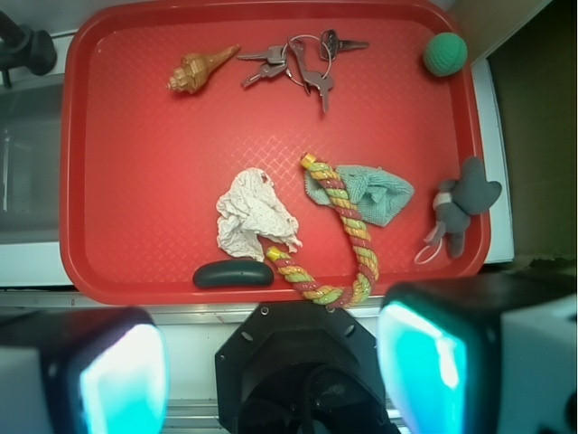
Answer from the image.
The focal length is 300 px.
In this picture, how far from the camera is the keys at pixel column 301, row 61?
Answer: About 29.1 cm from the camera.
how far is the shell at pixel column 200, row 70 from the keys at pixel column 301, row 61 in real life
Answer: About 9.9 cm.
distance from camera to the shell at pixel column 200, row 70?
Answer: The shell at pixel column 200, row 70 sits about 27.0 cm away.
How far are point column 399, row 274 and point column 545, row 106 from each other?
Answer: approx 20.9 cm
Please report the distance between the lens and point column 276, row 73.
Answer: Approximately 28.7 cm.
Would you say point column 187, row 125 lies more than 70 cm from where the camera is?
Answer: no
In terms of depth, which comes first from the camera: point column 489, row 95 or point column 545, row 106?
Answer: The nearer one is point column 545, row 106.
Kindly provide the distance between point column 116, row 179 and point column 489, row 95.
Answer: They're about 40.1 cm apart.
